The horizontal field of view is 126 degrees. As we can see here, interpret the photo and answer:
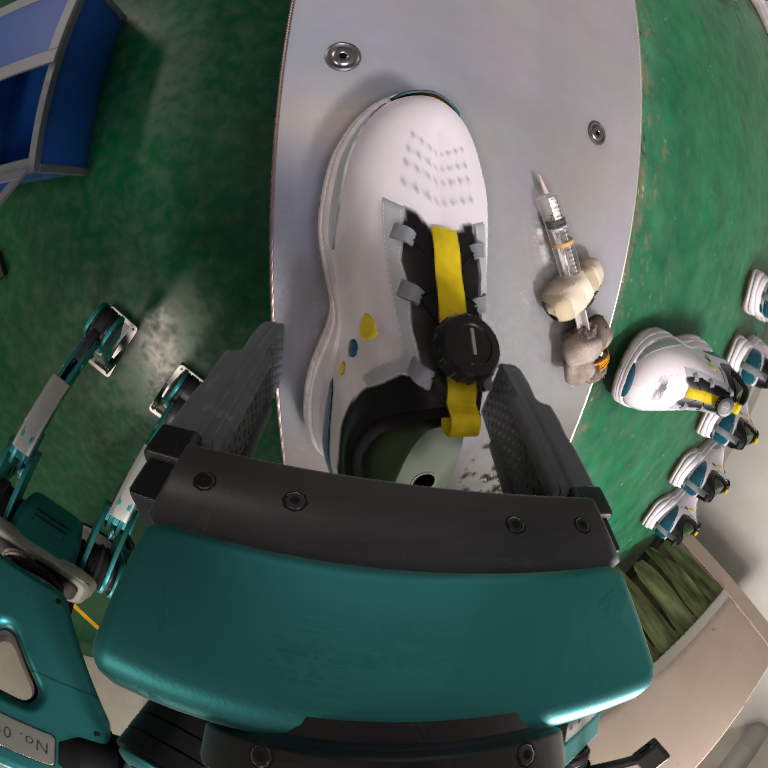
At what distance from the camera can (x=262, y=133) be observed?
687mm

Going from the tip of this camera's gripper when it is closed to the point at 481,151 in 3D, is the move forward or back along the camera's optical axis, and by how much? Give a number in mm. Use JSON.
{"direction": "forward", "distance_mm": 19}

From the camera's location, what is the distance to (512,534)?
61mm

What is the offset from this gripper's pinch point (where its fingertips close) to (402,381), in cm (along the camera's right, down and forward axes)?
(0.4, 0.5, -3.4)

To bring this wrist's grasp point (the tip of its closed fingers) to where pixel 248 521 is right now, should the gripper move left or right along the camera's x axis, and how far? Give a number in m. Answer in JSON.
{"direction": "left", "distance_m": 0.026}

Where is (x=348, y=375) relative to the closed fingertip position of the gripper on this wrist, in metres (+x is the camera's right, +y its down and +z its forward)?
(-0.018, 0.003, 0.001)

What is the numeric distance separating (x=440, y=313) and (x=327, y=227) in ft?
0.252

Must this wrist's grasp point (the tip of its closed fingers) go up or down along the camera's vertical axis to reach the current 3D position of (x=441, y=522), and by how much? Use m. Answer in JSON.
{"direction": "down", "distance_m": 0.032}

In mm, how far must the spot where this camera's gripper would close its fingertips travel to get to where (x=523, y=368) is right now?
150

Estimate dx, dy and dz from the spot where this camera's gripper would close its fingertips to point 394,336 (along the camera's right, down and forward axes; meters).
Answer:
(0.001, -0.010, -0.032)

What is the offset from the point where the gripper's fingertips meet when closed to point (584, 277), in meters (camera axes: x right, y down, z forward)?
(0.136, -0.067, 0.052)

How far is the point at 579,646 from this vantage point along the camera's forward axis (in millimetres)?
40

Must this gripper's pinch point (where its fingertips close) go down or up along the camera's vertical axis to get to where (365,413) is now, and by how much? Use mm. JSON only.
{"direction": "down", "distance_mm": 18}

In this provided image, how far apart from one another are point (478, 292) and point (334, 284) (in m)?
0.071

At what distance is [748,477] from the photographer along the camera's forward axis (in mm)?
627

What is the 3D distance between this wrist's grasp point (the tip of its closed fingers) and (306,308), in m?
0.072

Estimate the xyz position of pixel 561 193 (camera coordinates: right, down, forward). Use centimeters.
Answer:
(12.4, -13.3, 19.7)

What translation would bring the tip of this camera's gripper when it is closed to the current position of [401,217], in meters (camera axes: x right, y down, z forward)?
(0.004, -0.056, -0.033)

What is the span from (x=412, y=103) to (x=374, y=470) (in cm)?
16.1

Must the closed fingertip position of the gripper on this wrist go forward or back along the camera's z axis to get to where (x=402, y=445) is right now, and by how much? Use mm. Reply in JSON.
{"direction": "back", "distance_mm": 28}
